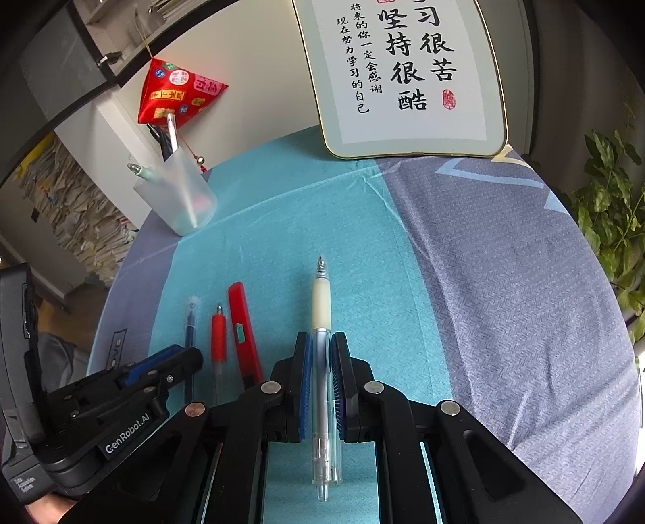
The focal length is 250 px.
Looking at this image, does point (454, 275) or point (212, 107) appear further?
point (212, 107)

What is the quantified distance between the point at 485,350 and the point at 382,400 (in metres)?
0.080

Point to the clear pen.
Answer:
(321, 362)

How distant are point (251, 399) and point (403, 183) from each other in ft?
0.653

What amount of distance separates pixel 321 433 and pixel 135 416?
0.082 m

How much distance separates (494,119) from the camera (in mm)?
156

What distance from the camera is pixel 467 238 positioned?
0.488ft

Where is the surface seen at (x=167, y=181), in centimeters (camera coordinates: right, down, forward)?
(-16.9, -10.4, 22.2)

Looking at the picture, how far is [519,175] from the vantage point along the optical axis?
0.158 m

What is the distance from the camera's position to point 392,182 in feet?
0.662

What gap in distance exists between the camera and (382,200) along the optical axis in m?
0.195

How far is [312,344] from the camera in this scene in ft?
0.383

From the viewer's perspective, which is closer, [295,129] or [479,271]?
[479,271]

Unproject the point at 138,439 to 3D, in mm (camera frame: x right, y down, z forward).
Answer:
(-79, 71, 68)

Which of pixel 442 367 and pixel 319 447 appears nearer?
pixel 319 447

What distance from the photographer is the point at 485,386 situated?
99 mm

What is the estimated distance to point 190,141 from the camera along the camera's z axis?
525mm

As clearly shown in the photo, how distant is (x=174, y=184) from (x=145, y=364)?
0.194 m
